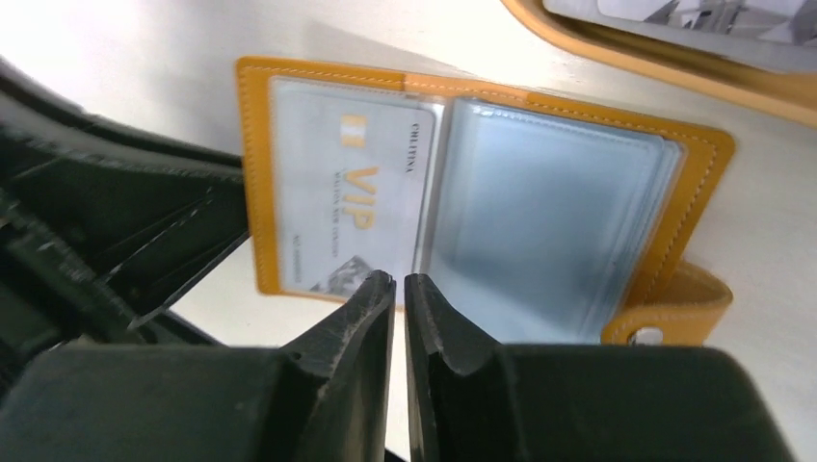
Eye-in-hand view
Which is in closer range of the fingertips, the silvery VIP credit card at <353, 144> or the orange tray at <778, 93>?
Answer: the silvery VIP credit card
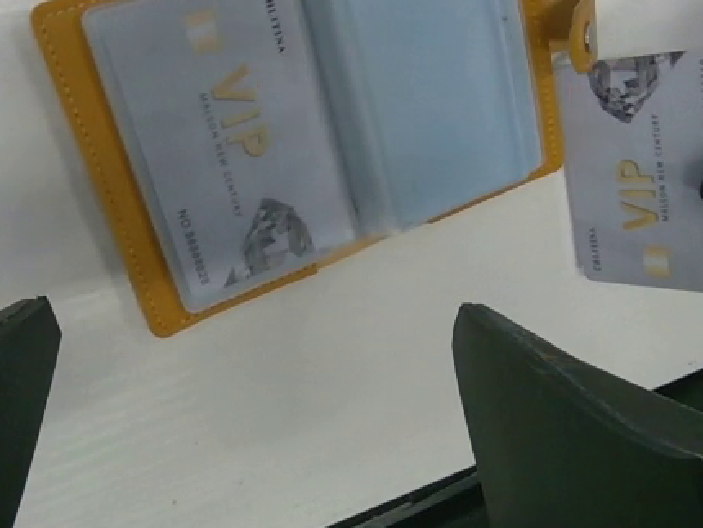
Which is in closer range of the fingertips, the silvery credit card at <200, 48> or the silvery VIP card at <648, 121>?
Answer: the silvery credit card
